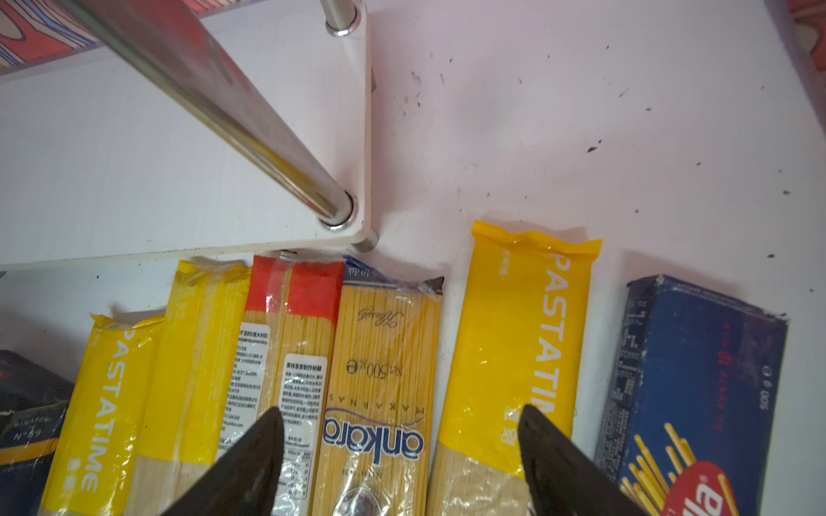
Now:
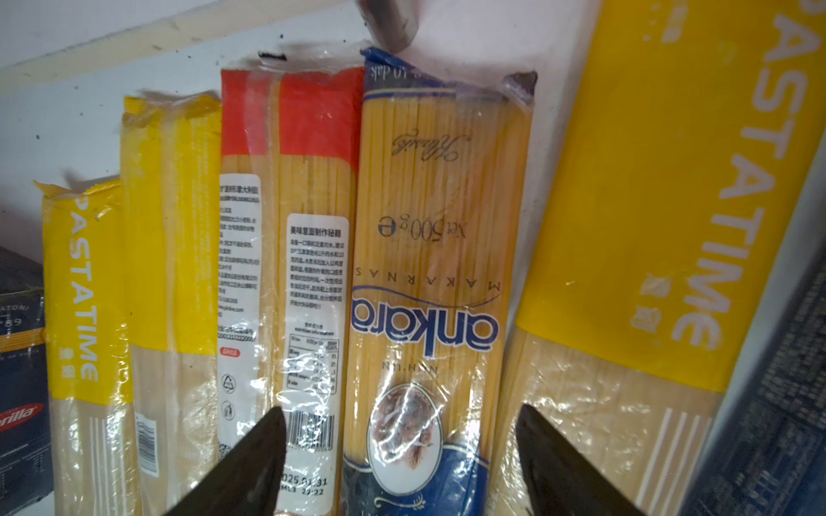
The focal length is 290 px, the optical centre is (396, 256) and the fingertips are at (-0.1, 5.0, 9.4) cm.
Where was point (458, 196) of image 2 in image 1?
[397, 349]
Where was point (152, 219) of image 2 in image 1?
[184, 351]
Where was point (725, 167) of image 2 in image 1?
[536, 343]
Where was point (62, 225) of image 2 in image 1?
[106, 350]
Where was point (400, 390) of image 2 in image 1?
[354, 492]
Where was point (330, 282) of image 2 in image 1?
[310, 404]
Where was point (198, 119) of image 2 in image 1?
[232, 284]
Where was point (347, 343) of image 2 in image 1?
[318, 454]
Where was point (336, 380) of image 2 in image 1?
[307, 486]
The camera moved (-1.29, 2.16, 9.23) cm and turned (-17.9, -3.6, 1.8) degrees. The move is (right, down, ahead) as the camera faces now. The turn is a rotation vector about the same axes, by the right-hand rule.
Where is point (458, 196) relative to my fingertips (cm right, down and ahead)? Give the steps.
Same point in image 1: (397, 349)
Lens distortion: small, but non-square pixels can throw off triangulation
Depth by eye ≈ 13.6 cm
Right of the camera = (x − centre x) × depth ÷ focal length = (458 − 396) × 13.6 ÷ 290 = 2.9 cm
Down from the camera = (y − centre y) × depth ÷ focal length = (196 − 256) × 13.6 ÷ 290 = -2.8 cm
From the fingertips = (right, down, depth) − fingertips = (2.9, -2.8, 13.6) − (-0.1, 5.0, 9.4) = (3.0, -7.8, 4.2) cm
Is that point where the fingertips would close? no
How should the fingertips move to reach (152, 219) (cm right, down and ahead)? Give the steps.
Same point in image 1: (184, 351)
Lens distortion: small
With the camera's turn undone = (184, 351) rotated by (17.9, 3.6, -1.8) degrees = (222, 261)
Parallax in x = 222 − 152 = 70 px
Pixels from centre = 222 − 396 = -174 px
Depth = (focal length × move right − pixels from centre × move ahead) ÷ parallax = (290 × (-1.29) − (-174) × 9.23) ÷ 70 = (-374.1 − (-1606.02)) ÷ 70 = 1231.92 ÷ 70 = 17.6 cm
Right of the camera ≈ -14.7 cm
Down from the camera ≈ -2.1 cm
From the fingertips = (right, down, depth) − fingertips = (-14.7, -2.1, 17.6) − (-0.1, 5.0, 9.4) = (-14.6, -7.1, 8.2) cm
Is that point where the fingertips would close? no
